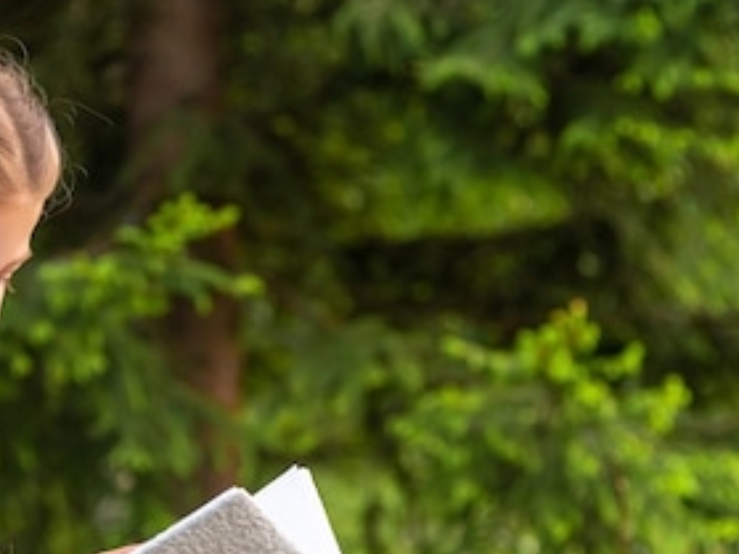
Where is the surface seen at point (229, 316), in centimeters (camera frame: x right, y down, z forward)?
(-29, 8, 410)

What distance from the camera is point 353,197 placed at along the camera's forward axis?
4.73 m

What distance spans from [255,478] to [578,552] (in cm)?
68

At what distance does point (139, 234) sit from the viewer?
10.7 ft

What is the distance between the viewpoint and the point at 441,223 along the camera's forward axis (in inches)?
192

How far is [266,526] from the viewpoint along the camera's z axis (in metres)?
1.56

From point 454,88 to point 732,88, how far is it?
1.83ft

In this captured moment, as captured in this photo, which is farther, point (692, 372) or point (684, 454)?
point (692, 372)

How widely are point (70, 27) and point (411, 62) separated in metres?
0.70

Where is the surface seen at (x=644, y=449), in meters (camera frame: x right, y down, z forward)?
(0.48, 0.30, 3.48)

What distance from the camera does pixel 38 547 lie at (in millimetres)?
3915

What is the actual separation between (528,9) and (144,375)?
97 centimetres

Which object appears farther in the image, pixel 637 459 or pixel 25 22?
pixel 25 22

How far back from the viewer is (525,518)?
12.6 feet

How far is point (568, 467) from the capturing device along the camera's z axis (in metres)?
3.57

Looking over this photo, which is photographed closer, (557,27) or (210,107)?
(557,27)

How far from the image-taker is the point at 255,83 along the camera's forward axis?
418 centimetres

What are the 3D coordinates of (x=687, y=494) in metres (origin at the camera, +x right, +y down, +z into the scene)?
(0.59, 0.41, 3.70)

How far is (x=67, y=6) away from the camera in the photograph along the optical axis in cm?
416

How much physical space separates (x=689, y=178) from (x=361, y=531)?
1217 millimetres

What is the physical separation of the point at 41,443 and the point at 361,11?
1.09m
